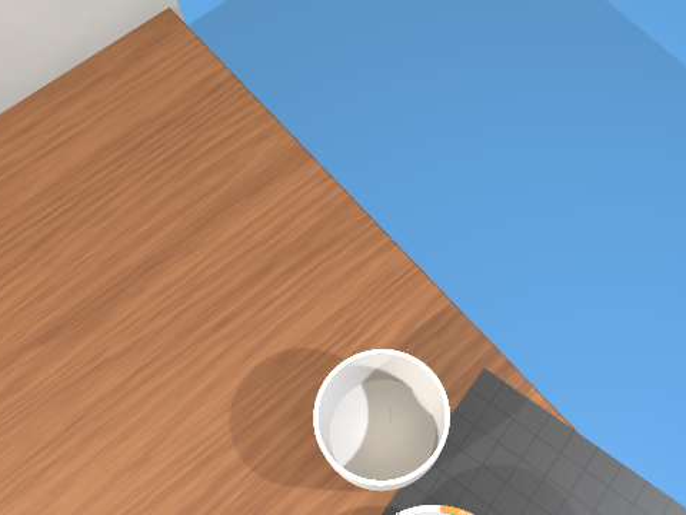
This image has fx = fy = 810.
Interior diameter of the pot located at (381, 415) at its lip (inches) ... 4
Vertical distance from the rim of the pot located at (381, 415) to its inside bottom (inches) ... 3
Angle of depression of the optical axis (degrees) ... 67
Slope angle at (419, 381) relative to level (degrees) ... 86
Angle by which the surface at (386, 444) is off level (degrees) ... 0
